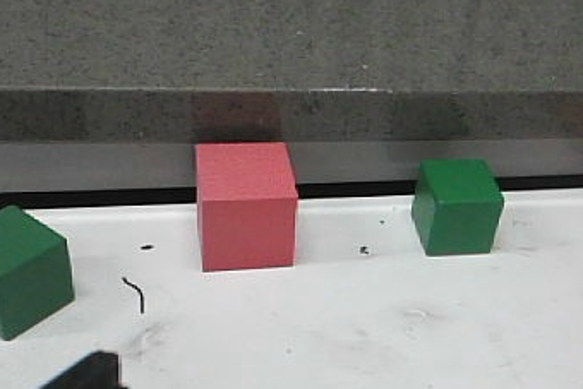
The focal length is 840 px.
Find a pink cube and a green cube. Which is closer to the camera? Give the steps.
Pink cube: pixel (247, 196), depth: about 51.9 cm
Green cube: pixel (7, 261), depth: about 46.7 cm
Comparison: 46.7 < 51.9
Closer: green cube
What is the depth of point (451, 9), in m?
0.68
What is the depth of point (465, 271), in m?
0.58
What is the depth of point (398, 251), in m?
0.59
